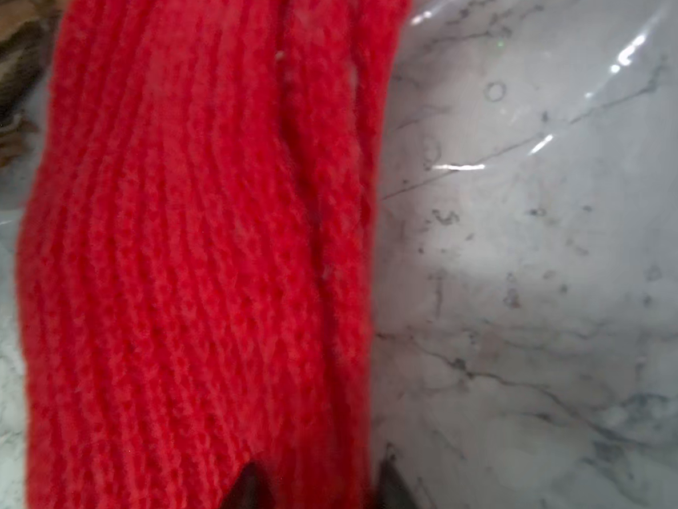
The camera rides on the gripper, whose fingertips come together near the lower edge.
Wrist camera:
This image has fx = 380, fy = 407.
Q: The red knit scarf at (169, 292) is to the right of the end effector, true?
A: No
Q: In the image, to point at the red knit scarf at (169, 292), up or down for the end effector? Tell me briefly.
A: The answer is up.
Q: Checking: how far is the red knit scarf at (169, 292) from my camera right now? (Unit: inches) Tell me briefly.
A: The depth is 4.4 in.
